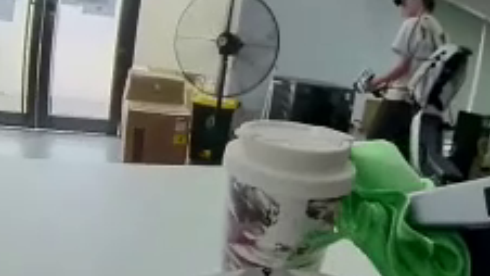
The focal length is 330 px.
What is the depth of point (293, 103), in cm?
259.4
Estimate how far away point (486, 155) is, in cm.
352.4
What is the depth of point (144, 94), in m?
2.62
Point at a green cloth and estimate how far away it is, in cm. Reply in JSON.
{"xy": [426, 266], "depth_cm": 19.6}
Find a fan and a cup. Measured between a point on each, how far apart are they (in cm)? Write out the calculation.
Fan: pixel (243, 22), depth ≈ 294.3 cm
Cup: pixel (291, 177), depth ≈ 18.2 cm
Difference in the image plane ≈ 85.9 cm
Depth difference = 294.3 - 18.2 = 276.1 cm
Straight-line distance = √(difference in the image plane² + depth difference²) = √(85.9² + 276.1²) = 289.2 cm
